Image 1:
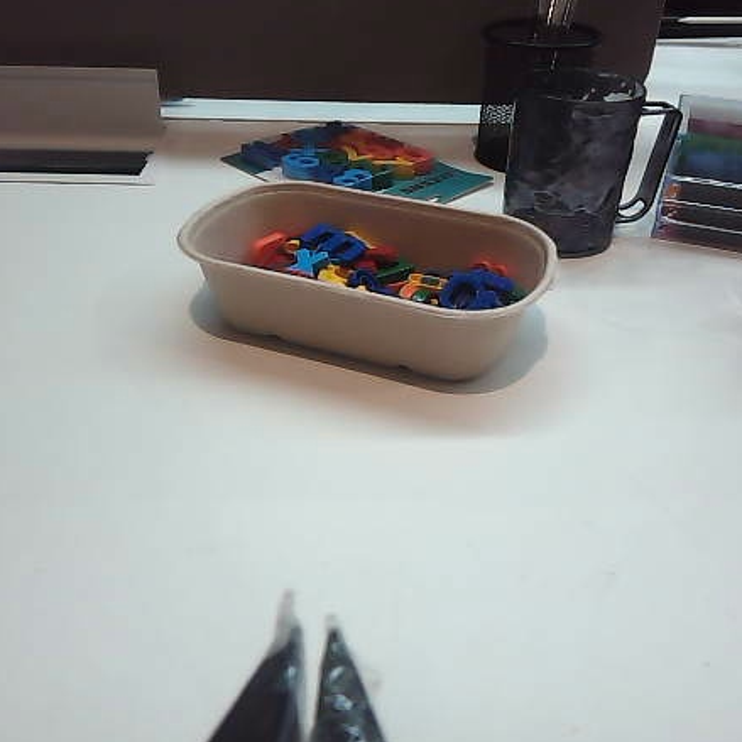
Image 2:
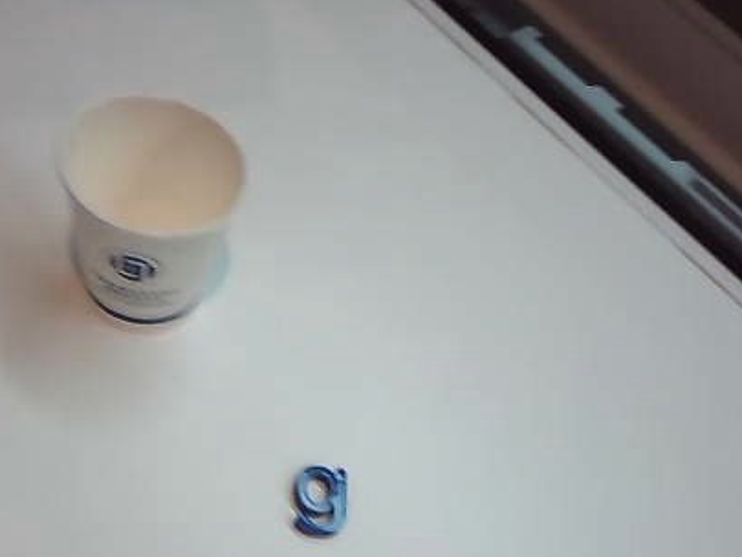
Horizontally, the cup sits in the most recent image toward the left.
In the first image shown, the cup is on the right.
